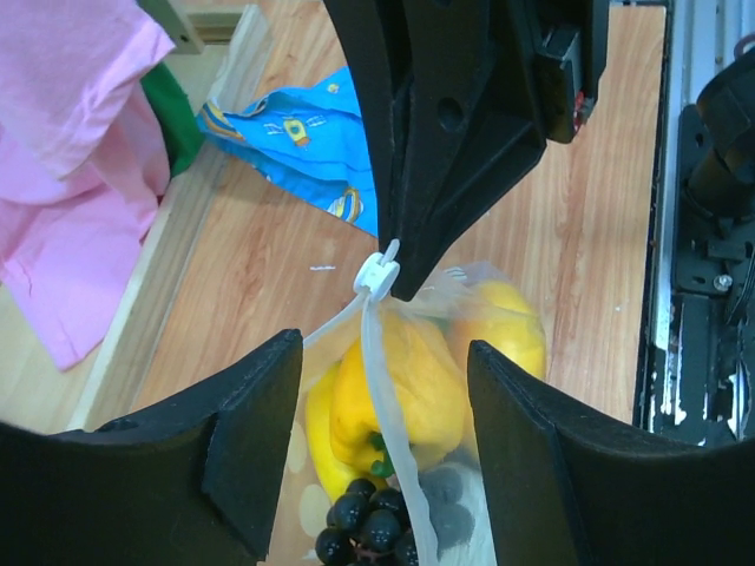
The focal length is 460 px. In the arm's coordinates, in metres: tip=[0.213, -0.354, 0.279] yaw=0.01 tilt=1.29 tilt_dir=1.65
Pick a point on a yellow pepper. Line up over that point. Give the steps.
Yellow pepper: pixel (422, 370)
Where the gripper would land: (420, 395)
Offset right in the image: about 0.001 m
Offset up in the image: about 0.013 m
Image right, in the arm's axes = (cos(yaw), sin(yaw)) = (cos(0.01), sin(0.01)) = (1.000, 0.010)
Image up, in the arm's axes = (-sin(yaw), cos(yaw)) = (-0.010, 1.000)
Move = offset right * image right + offset up * image up = 0.001 * (1.000, 0.010) + 0.013 * (-0.010, 1.000) = (0.001, 0.013) m
New position = tip + move = (0.213, -0.354) + (0.001, 0.013) = (0.214, -0.341) m
Length of the move = sqrt(0.001^2 + 0.013^2) = 0.013 m
Lined up before the move (within 0.02 m)? 0.013 < 0.02, so yes
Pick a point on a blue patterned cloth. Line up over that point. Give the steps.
Blue patterned cloth: pixel (300, 135)
Where the gripper would land: (420, 395)
Offset right in the image: about -0.138 m
Offset up in the image: about 0.287 m
Image right, in the arm's axes = (cos(yaw), sin(yaw)) = (cos(0.01), sin(0.01)) = (1.000, 0.010)
Image up, in the arm's axes = (-sin(yaw), cos(yaw)) = (-0.010, 1.000)
Move = offset right * image right + offset up * image up = -0.138 * (1.000, 0.010) + 0.287 * (-0.010, 1.000) = (-0.141, 0.286) m
New position = tip + move = (0.213, -0.354) + (-0.141, 0.286) = (0.072, -0.068) m
Length of the move = sqrt((-0.141)^2 + 0.286^2) = 0.319 m
Lined up before the move (within 0.02 m)? 0.319 >= 0.02, so no
